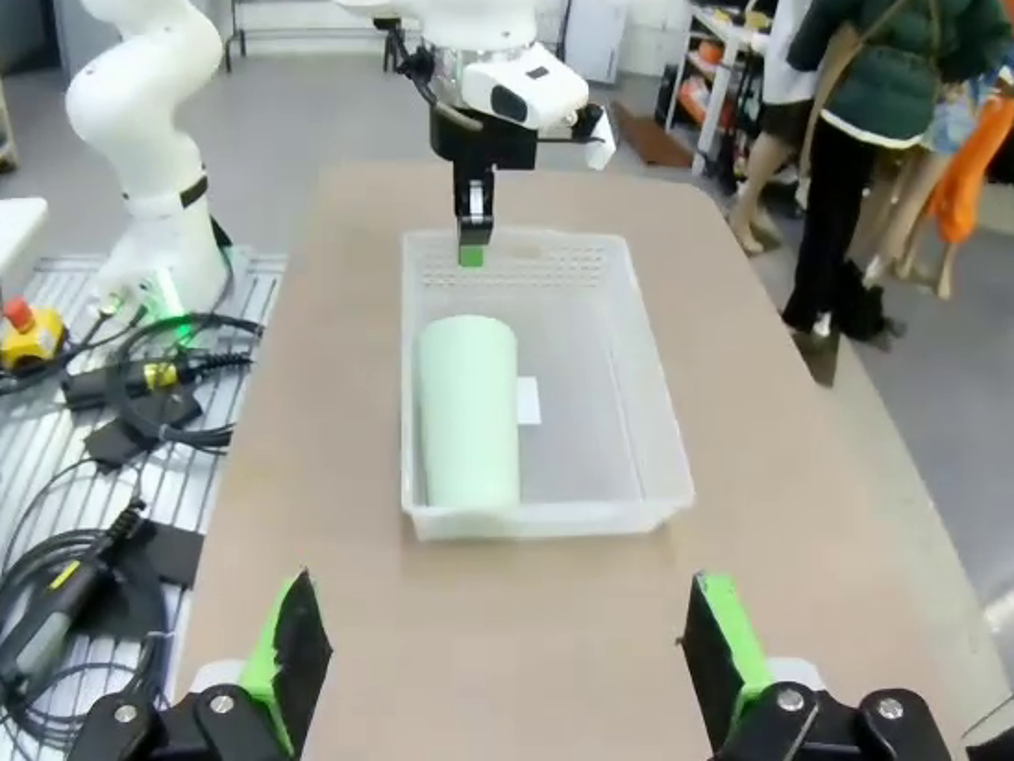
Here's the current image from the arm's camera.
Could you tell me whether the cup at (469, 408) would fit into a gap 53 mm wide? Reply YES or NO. NO
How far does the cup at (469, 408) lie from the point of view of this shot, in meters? It's roughly 0.489 m from the lens.
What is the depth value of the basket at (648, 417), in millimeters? 559 mm or so.
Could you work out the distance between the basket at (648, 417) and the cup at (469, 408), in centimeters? It comes to 16.2 cm.
